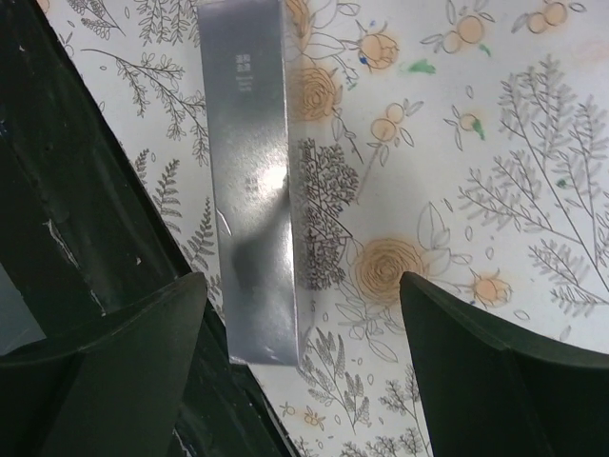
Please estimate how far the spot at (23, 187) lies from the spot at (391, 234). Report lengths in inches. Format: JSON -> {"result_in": 9.3}
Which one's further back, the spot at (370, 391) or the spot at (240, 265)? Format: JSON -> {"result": "spot at (370, 391)"}
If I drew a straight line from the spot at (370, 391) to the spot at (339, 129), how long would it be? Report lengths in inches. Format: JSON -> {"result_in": 6.2}
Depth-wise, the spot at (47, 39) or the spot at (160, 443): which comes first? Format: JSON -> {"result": "spot at (160, 443)"}
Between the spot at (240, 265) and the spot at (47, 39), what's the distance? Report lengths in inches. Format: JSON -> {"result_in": 7.2}
